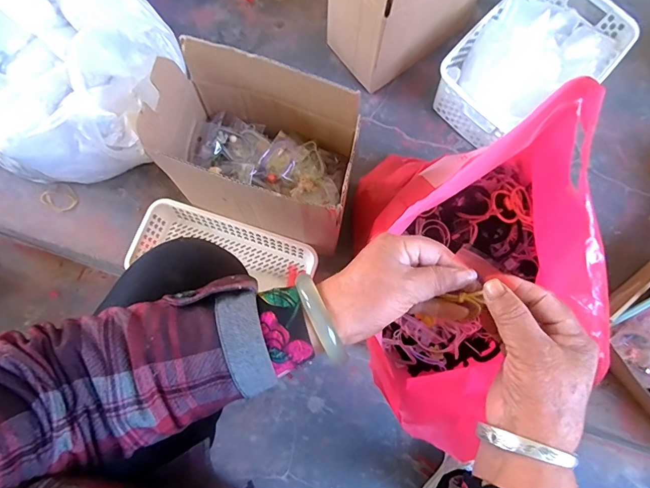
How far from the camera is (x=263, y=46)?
75.7 centimetres

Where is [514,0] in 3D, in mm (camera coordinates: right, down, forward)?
(292, -371, 655)

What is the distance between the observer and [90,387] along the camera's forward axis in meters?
0.26

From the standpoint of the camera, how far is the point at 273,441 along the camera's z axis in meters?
0.72

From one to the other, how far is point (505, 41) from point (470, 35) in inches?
2.56

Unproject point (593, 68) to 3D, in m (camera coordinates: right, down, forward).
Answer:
(0.430, -0.277, 0.671)

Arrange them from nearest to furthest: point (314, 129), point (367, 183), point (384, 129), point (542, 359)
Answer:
point (542, 359) → point (314, 129) → point (367, 183) → point (384, 129)

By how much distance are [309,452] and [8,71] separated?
2.521 ft

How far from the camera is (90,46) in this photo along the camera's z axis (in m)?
0.57

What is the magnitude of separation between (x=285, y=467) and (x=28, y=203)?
638 millimetres

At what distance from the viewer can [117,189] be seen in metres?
0.67

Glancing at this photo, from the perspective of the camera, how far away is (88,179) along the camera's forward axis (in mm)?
640

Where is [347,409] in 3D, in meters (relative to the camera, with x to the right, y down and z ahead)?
(0.044, 0.322, 0.745)

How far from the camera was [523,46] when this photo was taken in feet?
2.02

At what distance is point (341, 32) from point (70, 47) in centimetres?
39.8

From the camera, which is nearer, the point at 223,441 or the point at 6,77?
the point at 6,77

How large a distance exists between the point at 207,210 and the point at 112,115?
0.18 m

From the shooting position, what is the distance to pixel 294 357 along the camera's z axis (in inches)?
11.17

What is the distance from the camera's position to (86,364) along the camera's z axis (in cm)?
26.5

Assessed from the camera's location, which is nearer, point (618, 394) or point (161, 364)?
point (161, 364)

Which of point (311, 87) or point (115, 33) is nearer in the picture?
point (311, 87)

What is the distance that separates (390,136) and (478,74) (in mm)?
159

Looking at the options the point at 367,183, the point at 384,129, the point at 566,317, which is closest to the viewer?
the point at 566,317
